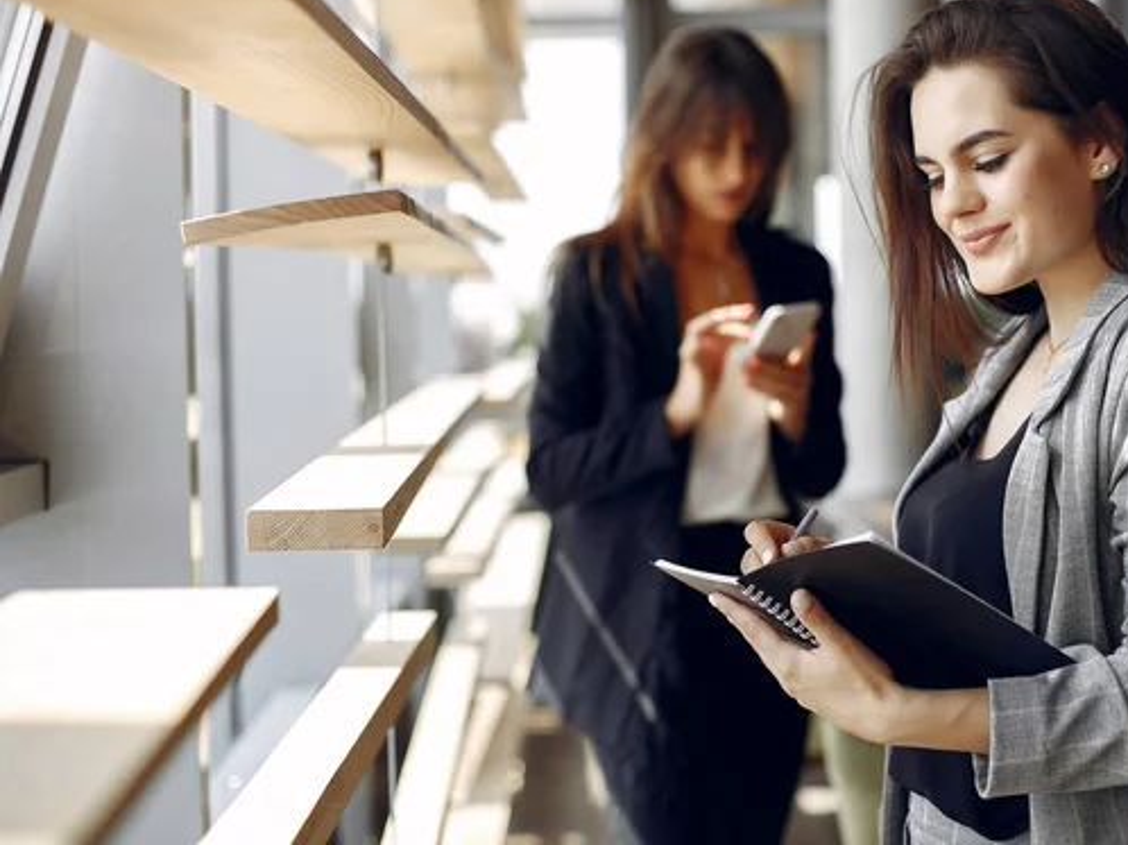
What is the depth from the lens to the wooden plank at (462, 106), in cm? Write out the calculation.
Edges: (416, 94), (523, 104)
True span across the view ≈ 16.8 cm
Span in pixels = √((523 - 416)² + (104 - 94)²) = 107 px
Focal length ≈ 1410 px
Depth = focal length × true span / span in pixels = 1410 × 16.8 / 107 = 221.4 cm
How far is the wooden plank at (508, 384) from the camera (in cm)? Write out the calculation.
Edges: (506, 358), (506, 405)
True span across the view ≈ 11.3 cm
Span in pixels = 405 - 358 = 47 px
Depth = focal length × true span / span in pixels = 1410 × 11.3 / 47 = 339.0 cm
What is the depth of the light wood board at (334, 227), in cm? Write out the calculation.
Edges: (180, 227), (486, 266)
True span across the view ≈ 23.8 cm
Span in pixels = √((486 - 180)² + (266 - 227)²) = 308 px
Depth = focal length × true span / span in pixels = 1410 × 23.8 / 308 = 109.0 cm
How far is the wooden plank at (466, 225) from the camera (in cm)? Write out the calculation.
Edges: (439, 211), (500, 244)
True span across the view ≈ 9.4 cm
Span in pixels = √((500 - 439)² + (244 - 211)²) = 69 px
Depth = focal length × true span / span in pixels = 1410 × 9.4 / 69 = 192.1 cm
